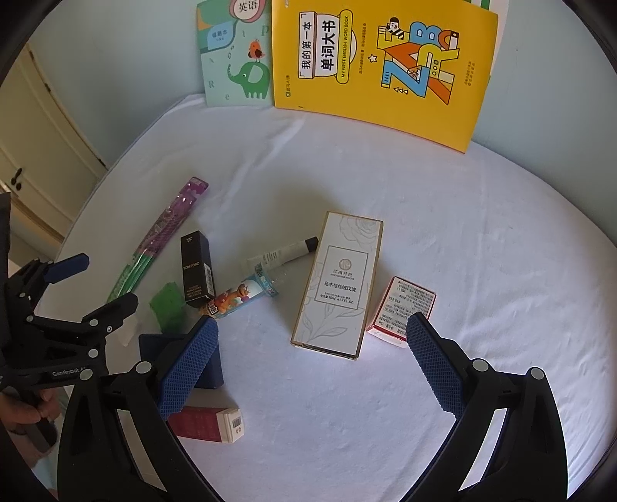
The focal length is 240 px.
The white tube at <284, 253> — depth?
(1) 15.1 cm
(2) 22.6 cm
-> 2
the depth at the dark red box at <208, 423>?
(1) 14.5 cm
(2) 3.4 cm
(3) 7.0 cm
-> 1
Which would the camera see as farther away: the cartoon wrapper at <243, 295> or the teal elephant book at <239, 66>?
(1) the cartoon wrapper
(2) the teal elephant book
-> 2
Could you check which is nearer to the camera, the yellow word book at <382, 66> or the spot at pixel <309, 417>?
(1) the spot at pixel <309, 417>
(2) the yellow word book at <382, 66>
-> 1
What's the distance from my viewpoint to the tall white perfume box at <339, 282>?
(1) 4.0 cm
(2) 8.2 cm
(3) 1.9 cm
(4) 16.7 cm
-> 4
